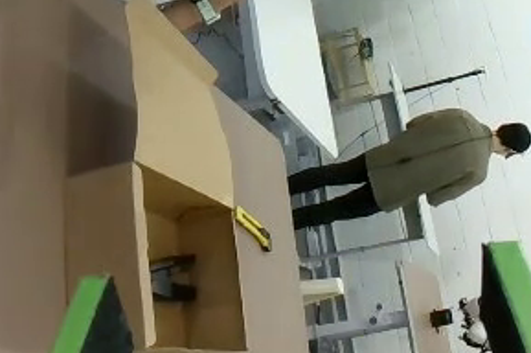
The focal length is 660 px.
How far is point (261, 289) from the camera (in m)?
1.085
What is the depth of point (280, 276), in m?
1.178
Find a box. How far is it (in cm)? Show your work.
Pixel: (177, 210)
Opposite edges: (161, 15), (161, 350)
Size in the image = 350 - 15 = 335 px
Physical size ≈ 39.7 cm
Depth = focal length * physical size / size in the image = 660 * 39.7 / 335 = 78.2 cm
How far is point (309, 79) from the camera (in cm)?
174.9
